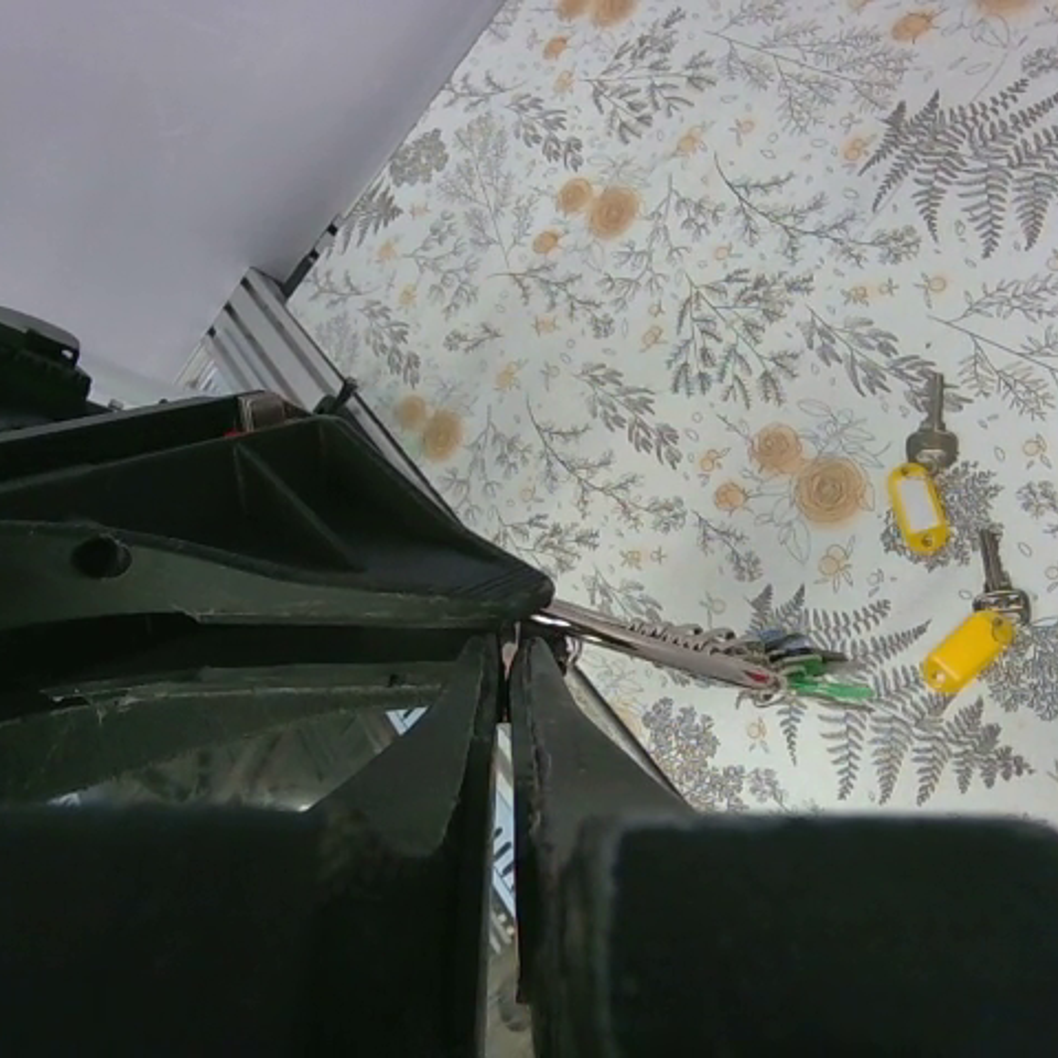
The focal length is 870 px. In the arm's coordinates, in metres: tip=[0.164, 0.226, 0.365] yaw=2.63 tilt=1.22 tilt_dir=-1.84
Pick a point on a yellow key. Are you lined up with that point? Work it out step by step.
Yellow key: at (981, 638)
Spot straight below the gripper: (907, 736)
Error right in the image: about 0.040 m
Error up in the image: about 0.045 m
Image right, in the arm's axes = (cos(yaw), sin(yaw)) = (cos(2.63), sin(2.63)) = (-0.872, 0.490)
Image up, in the arm's axes = (-sin(yaw), cos(yaw)) = (-0.490, -0.872)
Move = error right * image right + error up * image up = 0.040 * (-0.872, 0.490) + 0.045 * (-0.490, -0.872) = (-0.057, -0.020) m
New position = tip + move = (0.164, 0.226) + (-0.057, -0.020) = (0.107, 0.206) m
Distance to move = sqrt((-0.057)^2 + (-0.020)^2) = 0.060 m
Lined up (within 0.02 m)? 0.060 >= 0.02, so no
